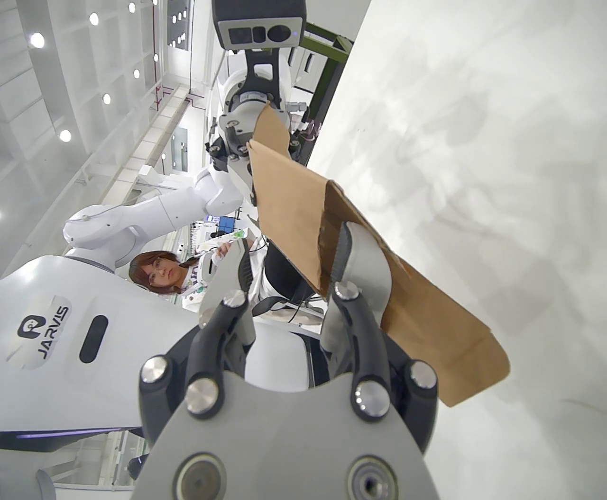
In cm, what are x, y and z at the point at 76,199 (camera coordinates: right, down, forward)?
(-412.9, -72.6, 396.3)

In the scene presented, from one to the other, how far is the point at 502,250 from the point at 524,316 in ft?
0.181

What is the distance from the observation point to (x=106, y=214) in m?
0.443

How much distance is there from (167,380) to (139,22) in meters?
7.506

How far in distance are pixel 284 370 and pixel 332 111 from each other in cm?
61.7

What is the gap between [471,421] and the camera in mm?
183

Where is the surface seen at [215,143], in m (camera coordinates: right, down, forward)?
(-0.077, -0.088, 0.209)

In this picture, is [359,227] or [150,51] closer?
[359,227]

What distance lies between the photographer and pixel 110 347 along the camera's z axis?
32.5 cm

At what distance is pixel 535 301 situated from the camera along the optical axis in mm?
154

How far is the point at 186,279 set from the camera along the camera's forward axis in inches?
40.93

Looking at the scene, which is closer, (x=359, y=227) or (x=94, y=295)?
(x=359, y=227)

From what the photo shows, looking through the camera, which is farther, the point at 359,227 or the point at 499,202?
the point at 499,202

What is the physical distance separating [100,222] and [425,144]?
23.00 inches

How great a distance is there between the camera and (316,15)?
1.216 meters

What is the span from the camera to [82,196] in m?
4.061

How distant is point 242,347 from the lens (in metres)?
0.082

